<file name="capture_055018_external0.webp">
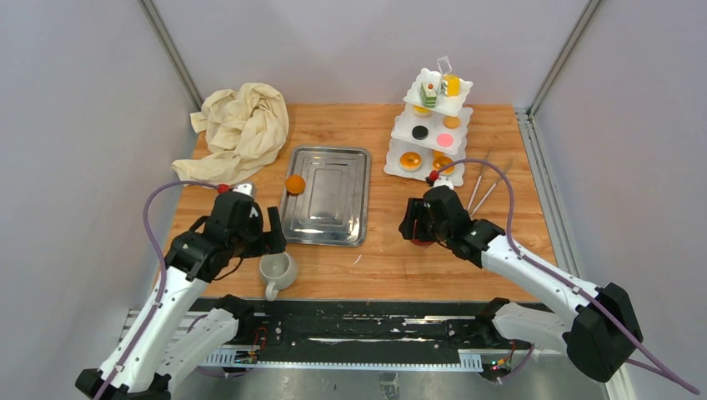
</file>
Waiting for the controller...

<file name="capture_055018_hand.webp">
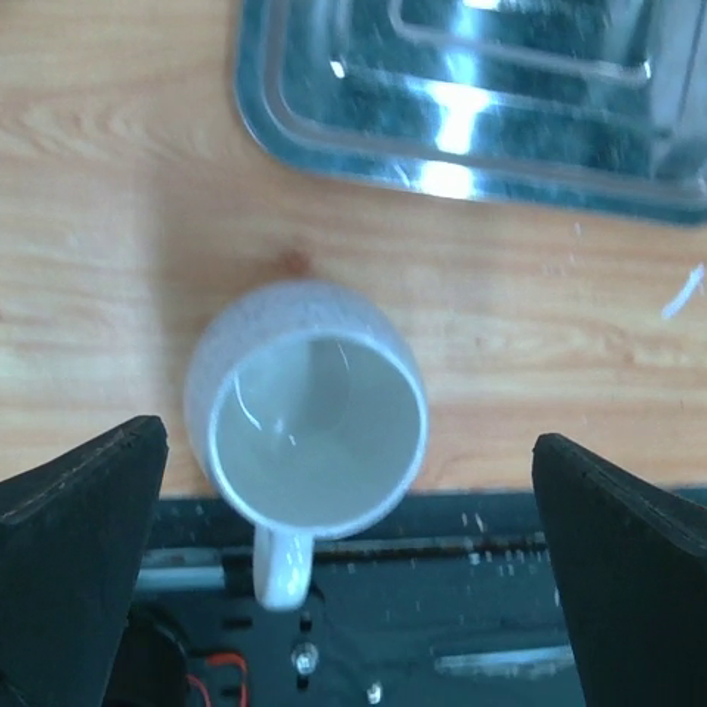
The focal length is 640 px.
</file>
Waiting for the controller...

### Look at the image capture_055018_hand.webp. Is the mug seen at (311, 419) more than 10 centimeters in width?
no

